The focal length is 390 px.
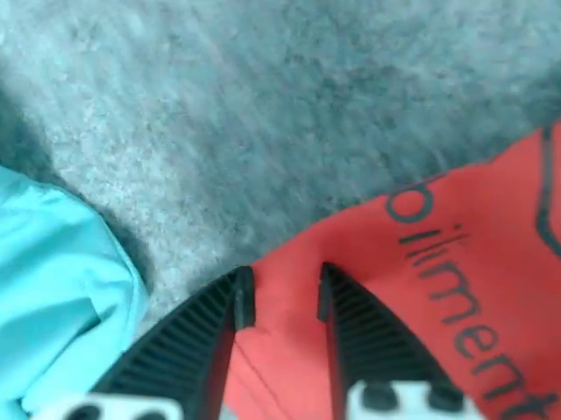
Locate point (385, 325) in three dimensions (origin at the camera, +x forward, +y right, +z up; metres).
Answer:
(0.099, 0.026, -0.028)

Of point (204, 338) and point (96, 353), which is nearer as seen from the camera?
point (204, 338)

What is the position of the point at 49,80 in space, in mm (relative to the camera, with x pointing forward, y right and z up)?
(129, -75, 43)

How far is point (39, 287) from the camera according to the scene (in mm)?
131

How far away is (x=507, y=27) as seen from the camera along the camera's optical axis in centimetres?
11.2

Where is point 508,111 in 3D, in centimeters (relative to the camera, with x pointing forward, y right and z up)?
(11.7, 6.7, 2.9)

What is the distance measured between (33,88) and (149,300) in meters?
0.081

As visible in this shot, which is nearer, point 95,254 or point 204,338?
point 204,338

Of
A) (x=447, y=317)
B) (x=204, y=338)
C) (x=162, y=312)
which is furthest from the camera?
(x=162, y=312)

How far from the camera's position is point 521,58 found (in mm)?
113

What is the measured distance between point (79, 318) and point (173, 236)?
0.132 feet

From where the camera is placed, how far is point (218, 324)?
4.04 inches

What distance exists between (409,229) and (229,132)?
0.063 meters

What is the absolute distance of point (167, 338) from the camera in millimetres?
95

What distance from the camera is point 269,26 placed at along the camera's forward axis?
0.119 metres

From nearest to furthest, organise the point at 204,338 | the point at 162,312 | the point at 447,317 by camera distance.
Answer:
the point at 204,338
the point at 447,317
the point at 162,312

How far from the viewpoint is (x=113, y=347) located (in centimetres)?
12.9

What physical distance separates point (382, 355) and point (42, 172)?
124mm

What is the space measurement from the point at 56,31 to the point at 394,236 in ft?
0.406

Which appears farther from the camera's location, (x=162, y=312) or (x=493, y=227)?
(x=162, y=312)

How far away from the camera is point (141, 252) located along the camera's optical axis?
13.9cm

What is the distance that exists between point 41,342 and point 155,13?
0.365 ft

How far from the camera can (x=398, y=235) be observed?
118 millimetres
